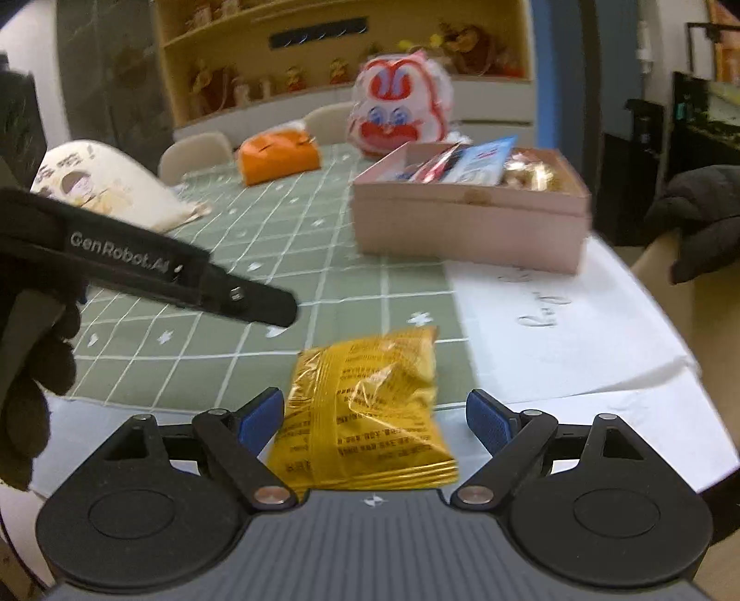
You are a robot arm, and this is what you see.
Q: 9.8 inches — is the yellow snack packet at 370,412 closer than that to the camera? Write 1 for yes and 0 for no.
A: 1
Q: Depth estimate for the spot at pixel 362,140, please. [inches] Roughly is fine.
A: 24
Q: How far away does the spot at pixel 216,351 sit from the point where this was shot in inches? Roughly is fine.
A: 9
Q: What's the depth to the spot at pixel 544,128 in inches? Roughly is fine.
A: 107
